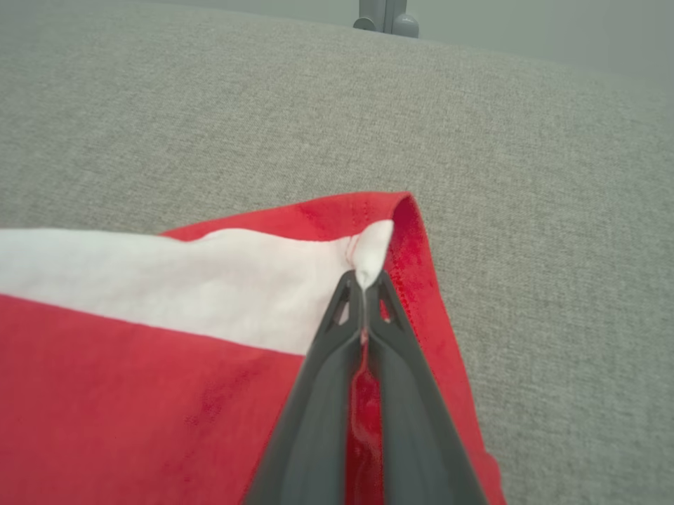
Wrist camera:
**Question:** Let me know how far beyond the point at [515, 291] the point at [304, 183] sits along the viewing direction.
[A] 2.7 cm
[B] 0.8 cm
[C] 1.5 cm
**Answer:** A

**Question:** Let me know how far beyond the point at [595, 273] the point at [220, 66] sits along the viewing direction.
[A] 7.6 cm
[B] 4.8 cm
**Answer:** A

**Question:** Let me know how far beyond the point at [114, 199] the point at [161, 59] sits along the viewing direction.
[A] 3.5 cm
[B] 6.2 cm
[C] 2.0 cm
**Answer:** B

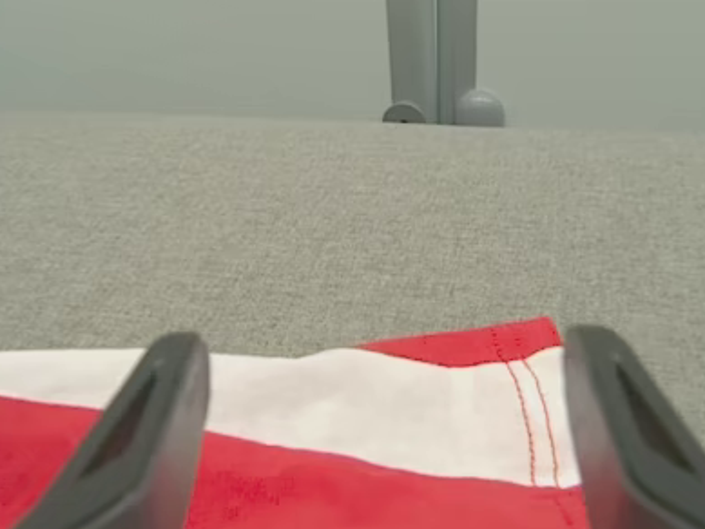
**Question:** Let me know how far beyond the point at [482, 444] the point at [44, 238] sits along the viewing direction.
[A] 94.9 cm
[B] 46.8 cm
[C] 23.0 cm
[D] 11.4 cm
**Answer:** D

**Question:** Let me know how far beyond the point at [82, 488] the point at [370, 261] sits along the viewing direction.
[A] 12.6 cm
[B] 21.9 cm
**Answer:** B

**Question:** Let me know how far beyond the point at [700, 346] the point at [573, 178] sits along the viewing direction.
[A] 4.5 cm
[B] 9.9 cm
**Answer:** B

